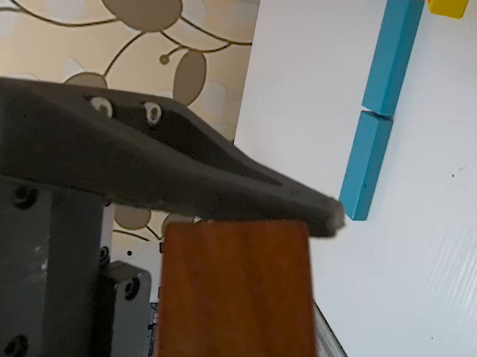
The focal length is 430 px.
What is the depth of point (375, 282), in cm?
36.7
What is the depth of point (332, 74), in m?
0.446
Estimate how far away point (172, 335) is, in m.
0.081
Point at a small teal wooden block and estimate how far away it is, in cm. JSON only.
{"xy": [373, 130], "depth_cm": 36.4}
